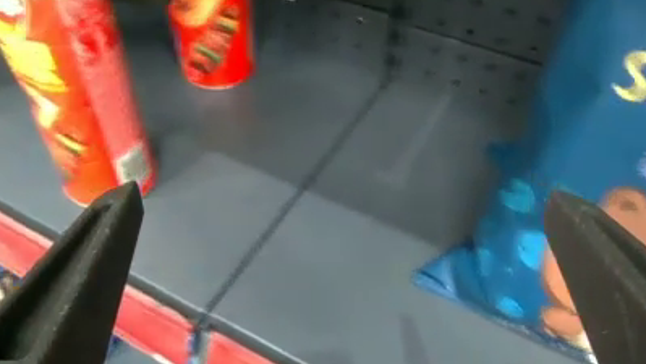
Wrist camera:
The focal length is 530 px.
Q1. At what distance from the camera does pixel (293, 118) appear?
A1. around 449 millimetres

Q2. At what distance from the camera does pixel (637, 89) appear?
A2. around 236 millimetres

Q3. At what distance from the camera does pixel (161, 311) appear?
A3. around 327 millimetres

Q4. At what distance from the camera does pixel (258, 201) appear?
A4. around 387 millimetres

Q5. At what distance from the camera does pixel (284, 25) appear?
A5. around 516 millimetres

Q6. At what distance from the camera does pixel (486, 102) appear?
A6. around 472 millimetres

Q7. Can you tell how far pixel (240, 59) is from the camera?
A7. around 461 millimetres

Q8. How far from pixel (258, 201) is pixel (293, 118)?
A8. around 94 millimetres

